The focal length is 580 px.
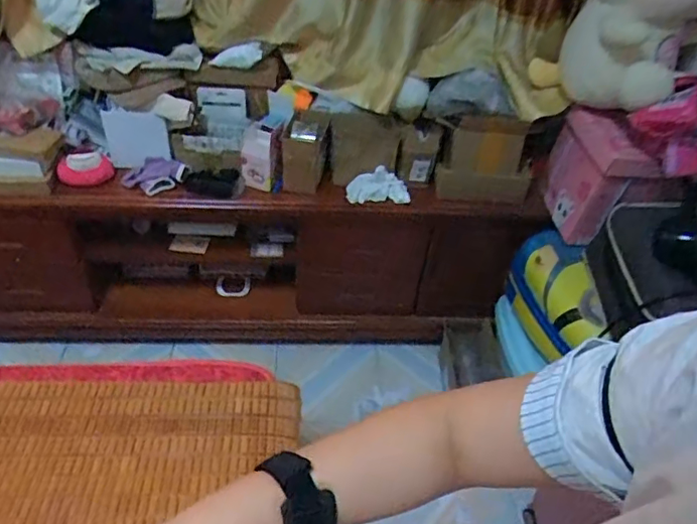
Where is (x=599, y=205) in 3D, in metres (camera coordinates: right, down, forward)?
(0.564, -0.128, 1.294)

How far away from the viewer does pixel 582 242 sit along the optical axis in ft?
4.648

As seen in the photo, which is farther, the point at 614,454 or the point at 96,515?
the point at 96,515

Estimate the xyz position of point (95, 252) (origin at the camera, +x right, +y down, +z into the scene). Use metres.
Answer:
(-0.693, -0.026, 1.575)

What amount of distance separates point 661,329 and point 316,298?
1427 millimetres

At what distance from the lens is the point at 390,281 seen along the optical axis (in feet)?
5.427

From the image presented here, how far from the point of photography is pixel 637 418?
0.894 ft

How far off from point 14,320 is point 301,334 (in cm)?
80.9

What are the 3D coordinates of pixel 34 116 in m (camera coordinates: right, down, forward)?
(-0.691, -0.321, 1.269)

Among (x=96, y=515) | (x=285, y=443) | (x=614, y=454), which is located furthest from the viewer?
(x=285, y=443)

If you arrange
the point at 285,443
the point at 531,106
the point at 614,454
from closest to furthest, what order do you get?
the point at 614,454, the point at 285,443, the point at 531,106

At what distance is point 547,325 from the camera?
134.4cm

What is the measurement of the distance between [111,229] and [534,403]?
142.3 centimetres

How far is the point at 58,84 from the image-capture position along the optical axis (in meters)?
1.344

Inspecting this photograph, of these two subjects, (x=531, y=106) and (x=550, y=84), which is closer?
(x=531, y=106)

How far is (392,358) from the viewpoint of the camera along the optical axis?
185.2 centimetres

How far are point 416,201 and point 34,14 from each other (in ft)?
3.179

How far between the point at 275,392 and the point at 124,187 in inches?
24.63

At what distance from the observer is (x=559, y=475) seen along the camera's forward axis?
1.044 ft

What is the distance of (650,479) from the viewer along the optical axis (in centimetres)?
25.6

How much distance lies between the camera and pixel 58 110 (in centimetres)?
133.2

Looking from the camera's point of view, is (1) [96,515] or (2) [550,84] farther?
(2) [550,84]

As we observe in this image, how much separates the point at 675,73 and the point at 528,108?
395mm
